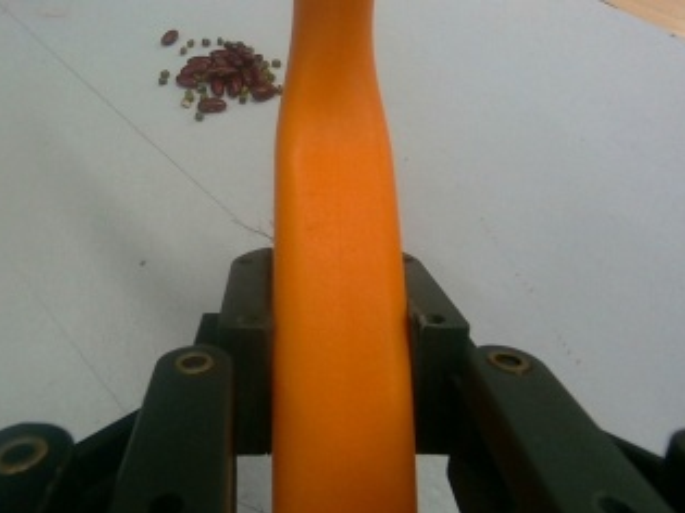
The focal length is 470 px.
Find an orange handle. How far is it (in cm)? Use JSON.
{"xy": [342, 379], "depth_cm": 7.5}
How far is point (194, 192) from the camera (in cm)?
23.9
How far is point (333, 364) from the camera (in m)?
0.076
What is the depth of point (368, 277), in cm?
8.1
